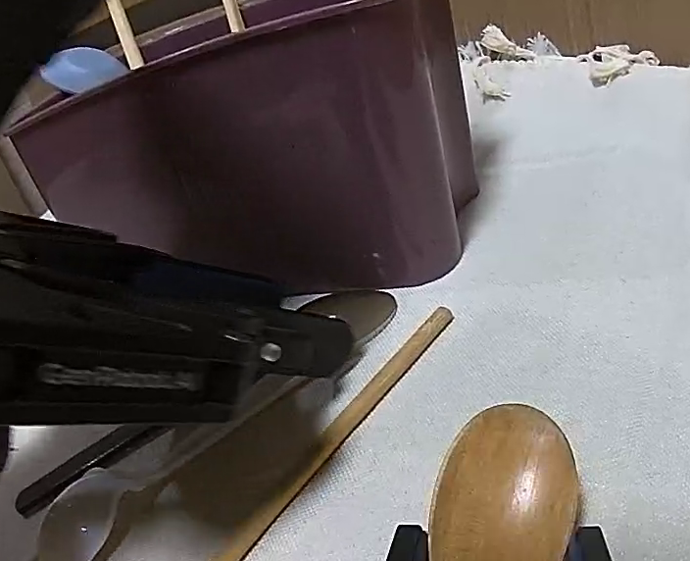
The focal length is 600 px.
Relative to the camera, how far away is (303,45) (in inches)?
6.73

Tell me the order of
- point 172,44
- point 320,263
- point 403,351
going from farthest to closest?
1. point 172,44
2. point 320,263
3. point 403,351

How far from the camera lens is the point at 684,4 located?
274 millimetres

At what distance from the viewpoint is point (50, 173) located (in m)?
0.235

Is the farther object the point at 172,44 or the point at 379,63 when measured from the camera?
the point at 172,44

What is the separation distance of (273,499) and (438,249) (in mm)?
103

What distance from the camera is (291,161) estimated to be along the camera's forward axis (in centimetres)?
19.9

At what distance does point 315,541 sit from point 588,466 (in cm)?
7.4

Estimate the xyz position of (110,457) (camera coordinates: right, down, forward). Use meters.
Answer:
(-0.087, 0.058, 0.198)

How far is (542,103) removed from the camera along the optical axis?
311mm

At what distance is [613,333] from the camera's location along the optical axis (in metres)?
0.169

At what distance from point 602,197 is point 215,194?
150mm

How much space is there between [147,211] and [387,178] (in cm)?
10.0

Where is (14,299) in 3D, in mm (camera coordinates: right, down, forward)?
(-57, 1, 92)

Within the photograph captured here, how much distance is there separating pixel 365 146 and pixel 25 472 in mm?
181

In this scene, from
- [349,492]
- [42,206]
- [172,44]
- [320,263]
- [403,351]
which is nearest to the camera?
[349,492]

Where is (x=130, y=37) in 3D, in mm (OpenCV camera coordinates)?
(-110, -120, 269)

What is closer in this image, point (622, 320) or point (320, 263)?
point (622, 320)

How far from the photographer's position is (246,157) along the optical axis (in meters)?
0.203

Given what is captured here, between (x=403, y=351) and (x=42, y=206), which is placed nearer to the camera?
(x=403, y=351)

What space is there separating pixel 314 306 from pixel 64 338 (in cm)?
13.8

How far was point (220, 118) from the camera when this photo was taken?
0.195 m

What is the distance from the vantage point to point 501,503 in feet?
0.358
